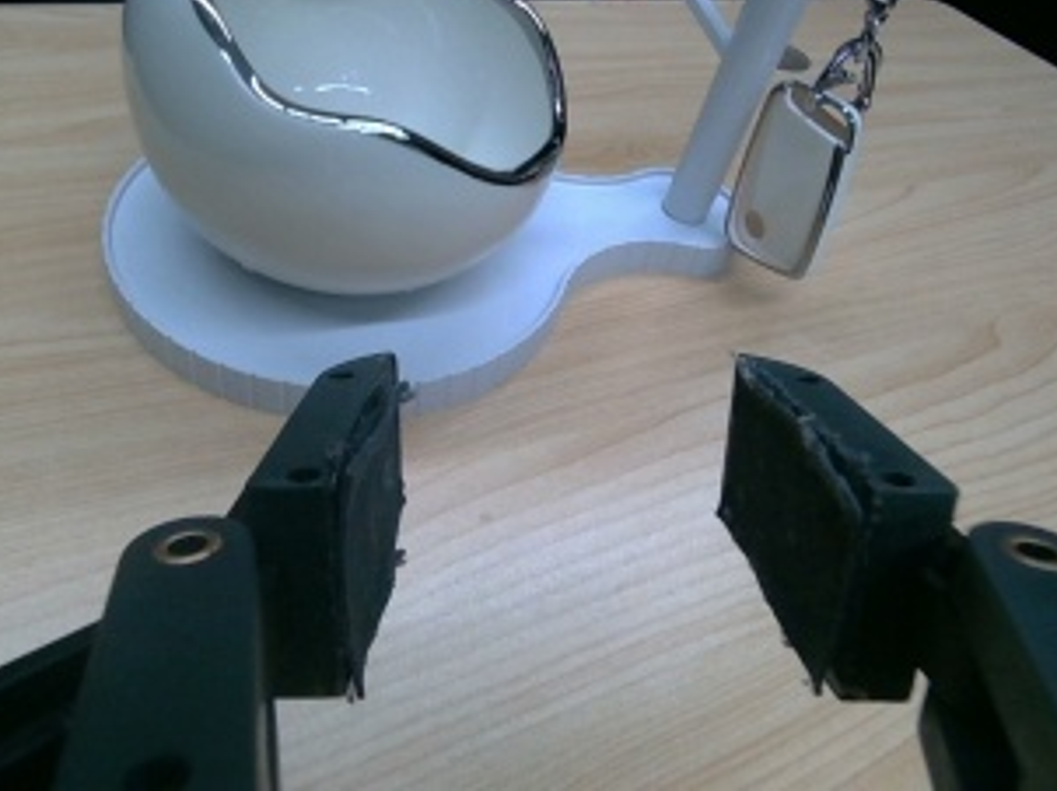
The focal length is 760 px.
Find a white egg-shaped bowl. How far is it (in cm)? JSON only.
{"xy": [348, 89], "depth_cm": 27.6}
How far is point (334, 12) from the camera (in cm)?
27.0
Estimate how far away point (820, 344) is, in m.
0.305
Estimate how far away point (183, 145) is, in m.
0.198
